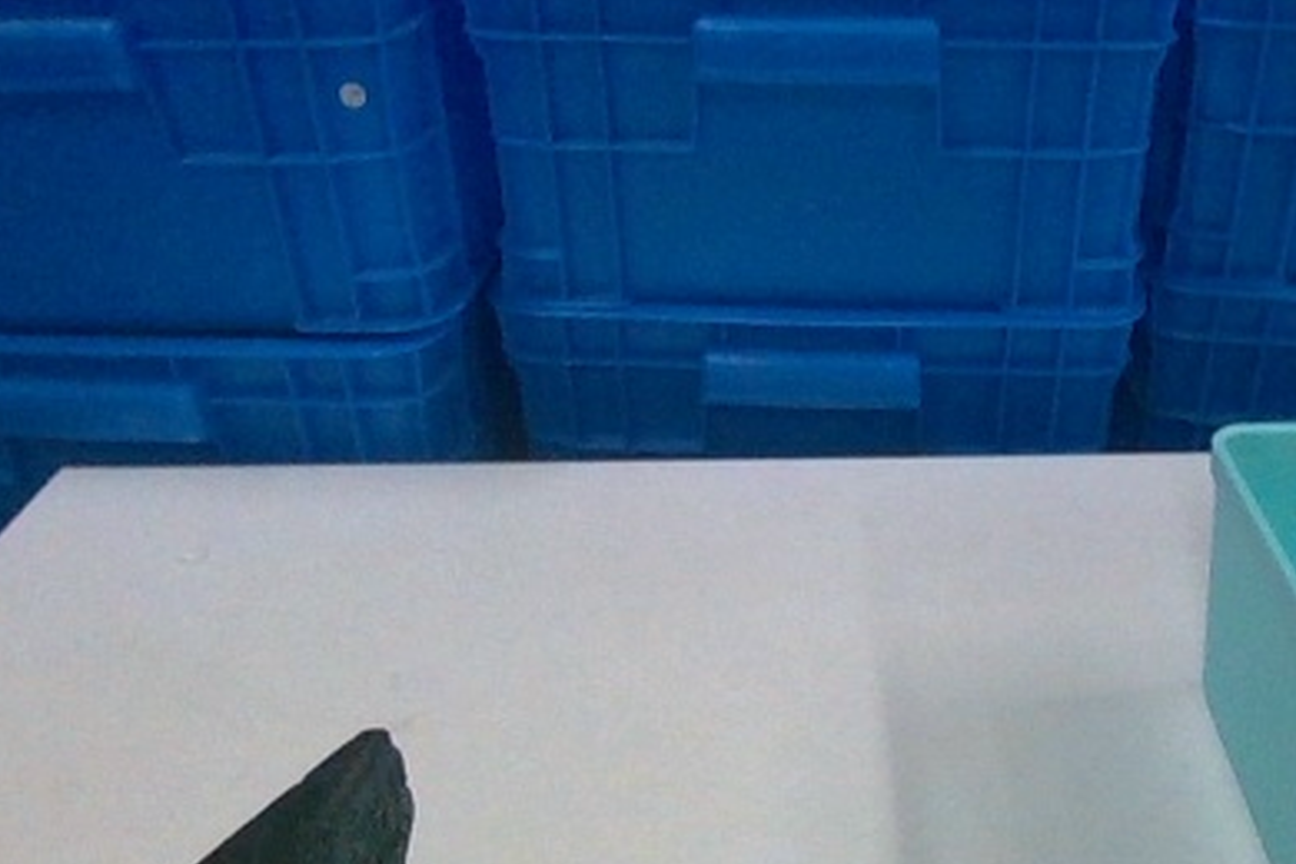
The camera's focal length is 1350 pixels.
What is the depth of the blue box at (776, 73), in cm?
57.9
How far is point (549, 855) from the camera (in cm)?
41.1
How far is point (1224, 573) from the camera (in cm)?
42.7
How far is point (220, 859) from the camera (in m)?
0.09
